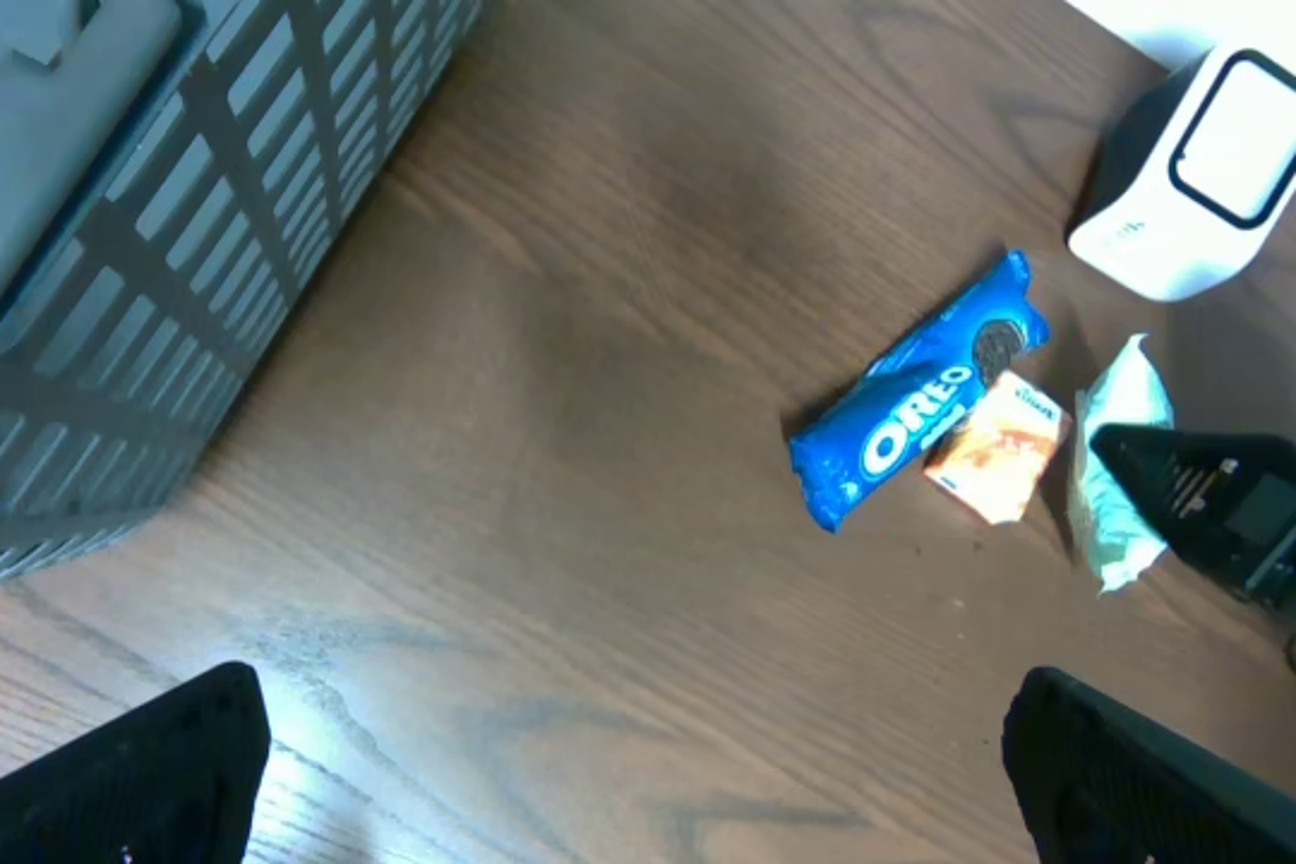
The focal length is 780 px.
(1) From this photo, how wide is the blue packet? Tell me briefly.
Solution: I'd say 54 mm.
